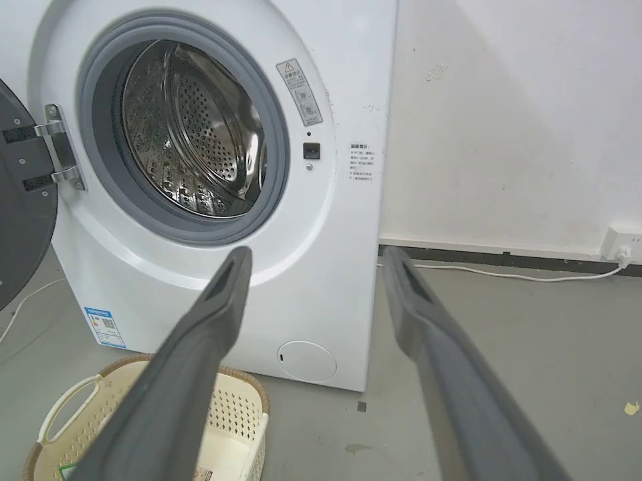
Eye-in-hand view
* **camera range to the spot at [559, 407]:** 620 millimeters.
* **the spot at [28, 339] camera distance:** 786 millimeters.
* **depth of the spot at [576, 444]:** 560 millimeters.
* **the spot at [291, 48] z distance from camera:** 379 millimeters.
